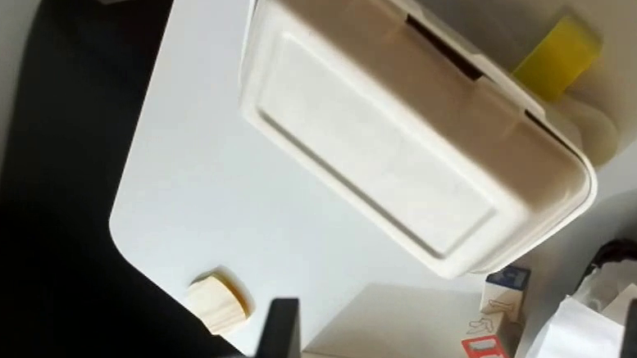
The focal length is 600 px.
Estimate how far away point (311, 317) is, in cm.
61.2
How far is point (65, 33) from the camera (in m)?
0.949
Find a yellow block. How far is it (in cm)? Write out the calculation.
Pixel: (566, 52)
Edges: (540, 42), (577, 77)
Apparent size = sqrt((577 - 540)^2 + (77 - 42)^2) = 51 px
Actual size ≈ 3.1 cm
Distance from the camera = focal length * actual size / apparent size = 600 * 3.1 / 51 = 36.5 cm
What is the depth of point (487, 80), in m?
0.333
